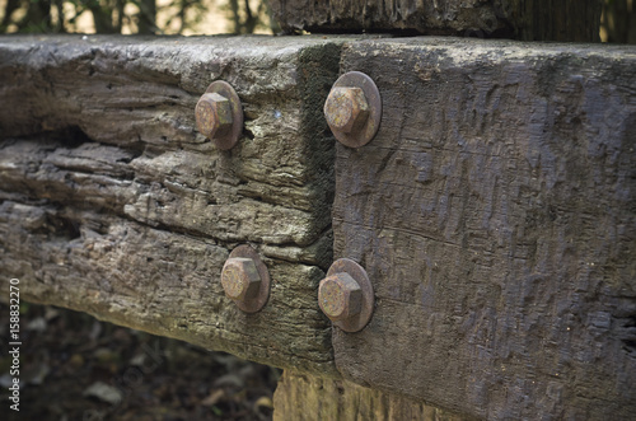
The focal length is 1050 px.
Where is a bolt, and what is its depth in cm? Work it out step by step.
Location: (340, 296)
Edge pixels: (332, 275), (346, 318)
Size in the image = √((346 - 332)² + (318 - 275)²) = 45 px
True size ≈ 3.1 cm
Distance = focal length · true size / size in the image = 1050 · 3.1 / 45 = 72.3 cm
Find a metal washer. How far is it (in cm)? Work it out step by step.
Location: (373, 108)
Edge pixels: (360, 71), (361, 145)
Size in the image = √((361 - 360)² + (145 - 71)²) = 74 px
True size ≈ 5.0 cm
Distance = focal length · true size / size in the image = 1050 · 5.0 / 74 = 70.9 cm
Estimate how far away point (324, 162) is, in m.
0.74
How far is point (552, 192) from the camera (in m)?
0.64
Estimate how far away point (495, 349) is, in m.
0.67
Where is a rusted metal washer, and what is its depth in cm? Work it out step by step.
Location: (354, 110)
Edge pixels: (354, 146), (355, 71)
Size in the image = √((355 - 354)² + (146 - 71)²) = 75 px
True size ≈ 5.0 cm
Distance = focal length · true size / size in the image = 1050 · 5.0 / 75 = 70.0 cm
